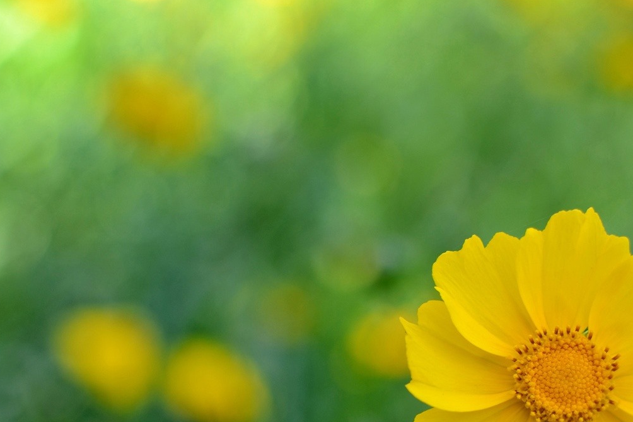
distance from camera to the flower disc florets @ <563, 376>? -> 203 mm, roughly.
